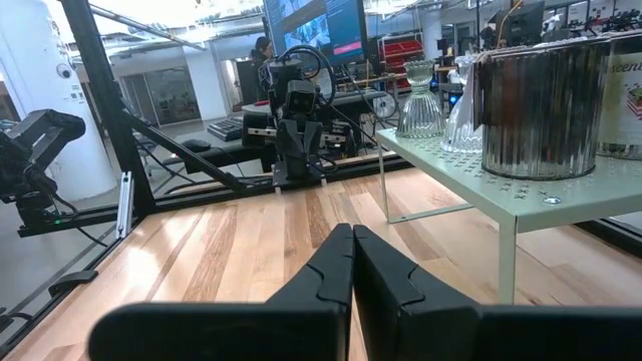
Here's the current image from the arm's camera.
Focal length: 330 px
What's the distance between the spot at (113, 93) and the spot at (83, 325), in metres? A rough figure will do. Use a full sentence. The distance from the spot at (113, 93) to the spot at (83, 325) is 0.46 metres.
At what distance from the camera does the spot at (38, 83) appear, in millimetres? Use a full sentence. Seen from the camera, the spot at (38, 83) lies at a depth of 3170 millimetres.
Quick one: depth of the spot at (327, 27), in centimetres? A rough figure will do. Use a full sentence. The spot at (327, 27) has a depth from the camera of 106 centimetres.
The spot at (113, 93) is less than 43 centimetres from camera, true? no
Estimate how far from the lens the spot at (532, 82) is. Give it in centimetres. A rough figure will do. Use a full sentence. Relative to the camera, the spot at (532, 82) sits at a depth of 22 centimetres.
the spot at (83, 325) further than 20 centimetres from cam yes
